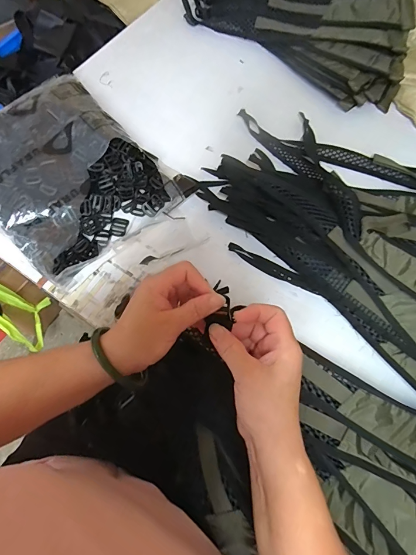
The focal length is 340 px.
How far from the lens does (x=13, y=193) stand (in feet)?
1.673

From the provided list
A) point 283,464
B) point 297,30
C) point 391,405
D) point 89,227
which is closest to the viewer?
point 283,464

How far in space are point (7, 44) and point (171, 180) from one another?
74.6 cm

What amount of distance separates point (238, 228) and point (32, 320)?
0.731 meters

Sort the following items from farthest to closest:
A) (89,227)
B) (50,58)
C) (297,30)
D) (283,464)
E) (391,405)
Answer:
1. (50,58)
2. (297,30)
3. (89,227)
4. (391,405)
5. (283,464)

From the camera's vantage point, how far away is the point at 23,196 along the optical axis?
51.2 centimetres

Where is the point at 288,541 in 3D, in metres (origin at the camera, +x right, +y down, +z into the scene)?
(0.062, 0.206, 0.294)

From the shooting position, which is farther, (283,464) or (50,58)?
(50,58)

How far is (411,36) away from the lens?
2.380 ft

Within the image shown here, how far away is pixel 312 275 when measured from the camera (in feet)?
1.759

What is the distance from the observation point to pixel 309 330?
20.69 inches

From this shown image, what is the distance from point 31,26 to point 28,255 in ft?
2.561

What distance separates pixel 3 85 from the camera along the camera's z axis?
0.815m

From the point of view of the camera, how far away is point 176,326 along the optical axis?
0.325m

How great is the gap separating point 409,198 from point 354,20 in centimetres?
41.0

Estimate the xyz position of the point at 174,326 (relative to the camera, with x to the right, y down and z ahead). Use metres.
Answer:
(-0.032, 0.045, 0.324)

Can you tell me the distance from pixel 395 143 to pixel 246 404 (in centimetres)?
60.6

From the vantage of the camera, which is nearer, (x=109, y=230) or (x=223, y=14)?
(x=109, y=230)

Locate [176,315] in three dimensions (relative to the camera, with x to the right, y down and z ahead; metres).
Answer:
(-0.030, 0.034, 0.323)

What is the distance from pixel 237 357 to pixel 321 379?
207mm

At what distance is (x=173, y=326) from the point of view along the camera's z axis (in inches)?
12.73

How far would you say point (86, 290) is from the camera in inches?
20.08

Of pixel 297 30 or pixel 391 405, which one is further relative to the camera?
pixel 297 30
